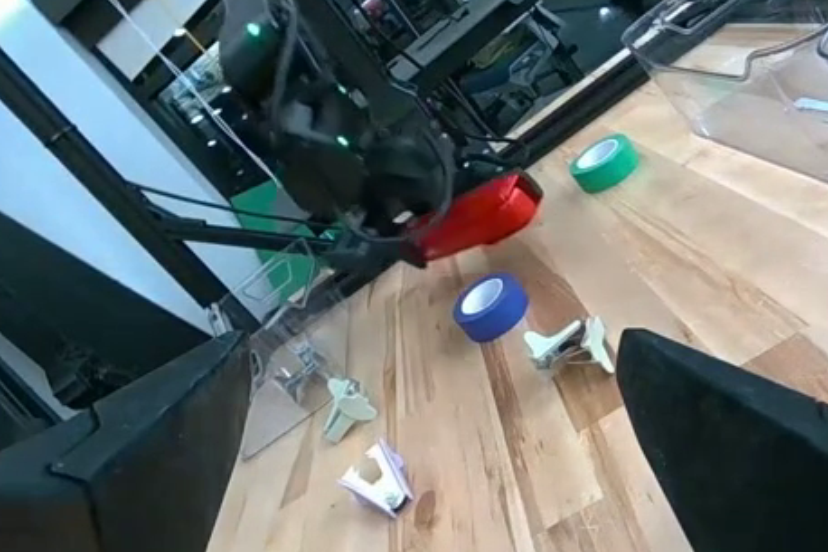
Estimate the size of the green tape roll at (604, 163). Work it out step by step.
Physical size: about 5.9 cm
Edge pixels: (576, 178), (634, 149)
Apparent size = sqrt((634 - 576)^2 + (178 - 149)^2) = 65 px
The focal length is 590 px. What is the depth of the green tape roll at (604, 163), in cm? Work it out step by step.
Depth = focal length * physical size / apparent size = 590 * 5.9 / 65 = 53.6 cm
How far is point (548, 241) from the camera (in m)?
0.552
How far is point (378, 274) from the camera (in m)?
0.803
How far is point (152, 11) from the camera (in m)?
3.411
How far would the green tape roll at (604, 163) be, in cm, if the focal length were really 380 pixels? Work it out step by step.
Depth = focal length * physical size / apparent size = 380 * 5.9 / 65 = 34.5 cm
